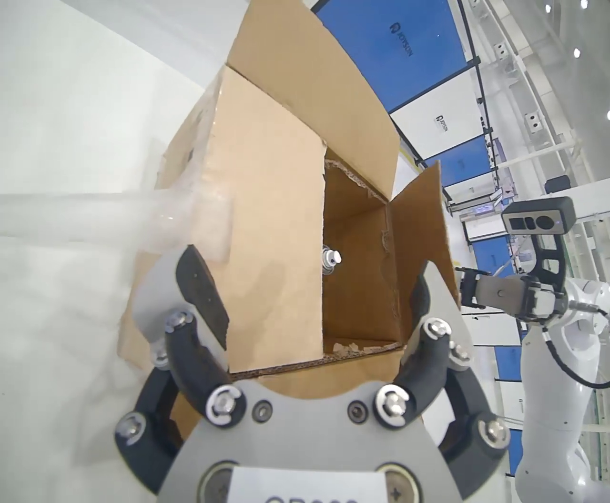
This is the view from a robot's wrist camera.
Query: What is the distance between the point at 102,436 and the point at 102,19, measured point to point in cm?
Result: Around 133.9cm.
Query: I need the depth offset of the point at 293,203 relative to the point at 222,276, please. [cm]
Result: Around 5.2cm.
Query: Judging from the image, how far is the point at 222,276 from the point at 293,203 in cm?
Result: Around 8.8cm.
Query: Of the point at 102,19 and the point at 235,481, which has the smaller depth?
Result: The point at 235,481.
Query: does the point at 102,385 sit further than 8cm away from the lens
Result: Yes.
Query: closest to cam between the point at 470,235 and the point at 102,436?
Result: The point at 102,436.
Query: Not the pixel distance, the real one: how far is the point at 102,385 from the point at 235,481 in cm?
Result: Around 25.2cm.
